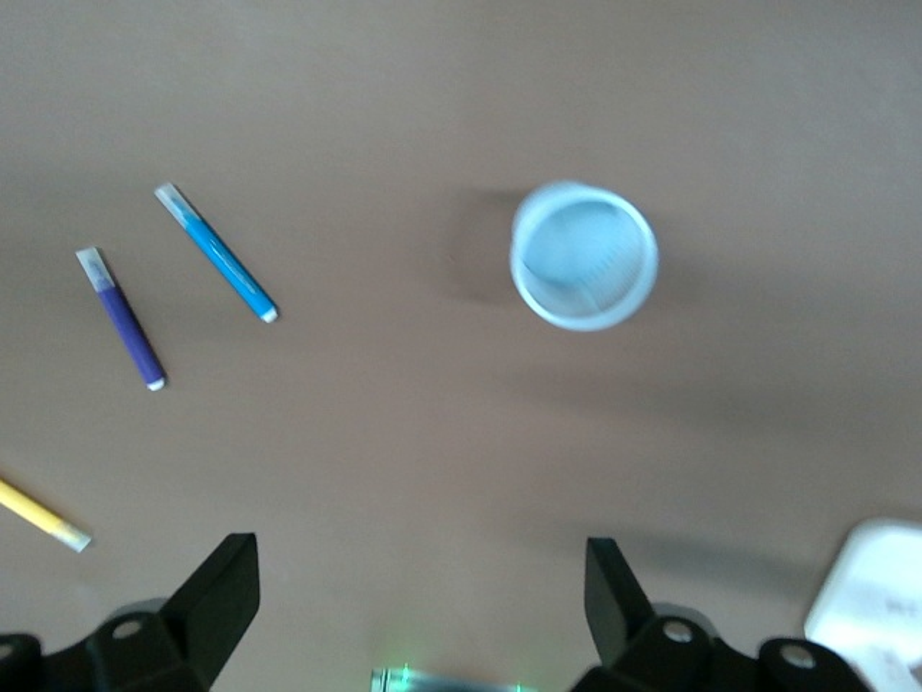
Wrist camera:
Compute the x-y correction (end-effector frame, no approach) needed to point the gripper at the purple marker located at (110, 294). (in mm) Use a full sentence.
The in-plane displacement between the gripper axis and the purple marker located at (110, 294) amounts to 291 mm left and 69 mm up.

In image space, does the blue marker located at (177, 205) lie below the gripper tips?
No.

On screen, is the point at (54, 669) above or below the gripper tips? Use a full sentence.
The point at (54, 669) appears below the gripper tips in the frame.

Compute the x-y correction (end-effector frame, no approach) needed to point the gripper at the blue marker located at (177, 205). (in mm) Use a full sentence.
The in-plane displacement between the gripper axis and the blue marker located at (177, 205) amounts to 218 mm left and 141 mm up.

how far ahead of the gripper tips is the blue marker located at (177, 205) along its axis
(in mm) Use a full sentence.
Counting only the direction the gripper points, the blue marker located at (177, 205) is ahead of the jaw tips by 305 mm.

